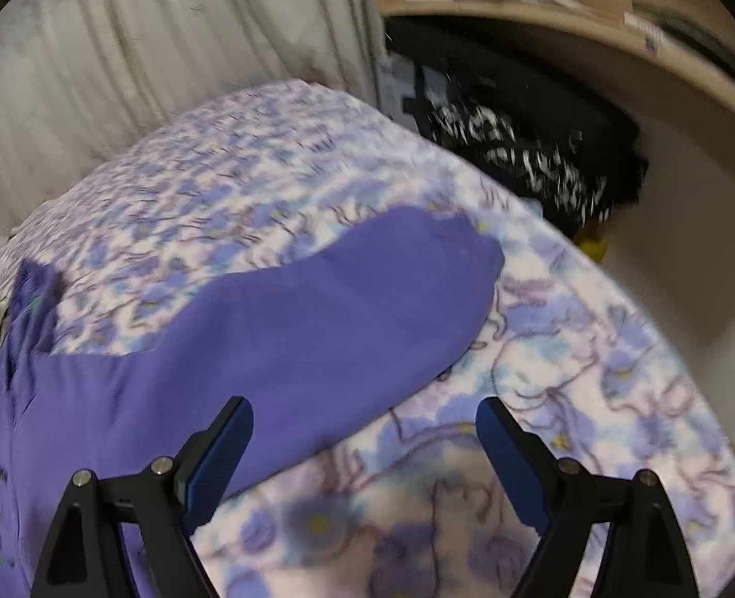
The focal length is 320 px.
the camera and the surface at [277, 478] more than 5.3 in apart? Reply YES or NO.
YES

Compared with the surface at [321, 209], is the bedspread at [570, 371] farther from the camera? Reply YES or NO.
NO

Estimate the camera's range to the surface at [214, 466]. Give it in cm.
approx. 7.2 cm

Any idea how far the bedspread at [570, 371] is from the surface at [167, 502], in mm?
approx. 250 mm

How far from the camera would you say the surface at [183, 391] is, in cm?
approx. 20.1 cm

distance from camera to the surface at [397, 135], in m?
approx. 0.443 m

